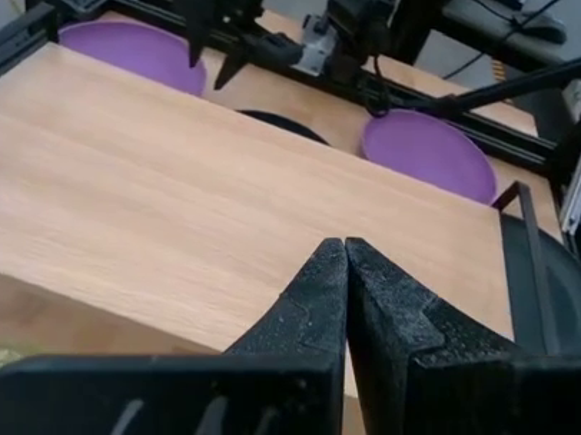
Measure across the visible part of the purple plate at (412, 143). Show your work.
True span ~ 18.4 cm
Opposite edges: (367, 126), (494, 174)
Apparent span = sqrt((494 - 367)**2 + (174 - 126)**2) = 136 px
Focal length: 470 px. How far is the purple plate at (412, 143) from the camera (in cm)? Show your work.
Distance from the camera = focal length * true span / apparent span = 470 * 18.4 / 136 = 63.6 cm
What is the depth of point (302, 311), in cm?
6.9
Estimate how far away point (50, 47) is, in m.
0.375
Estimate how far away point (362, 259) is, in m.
0.091
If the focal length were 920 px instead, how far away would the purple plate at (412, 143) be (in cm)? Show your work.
Distance from the camera = focal length * true span / apparent span = 920 * 18.4 / 136 = 124.5 cm
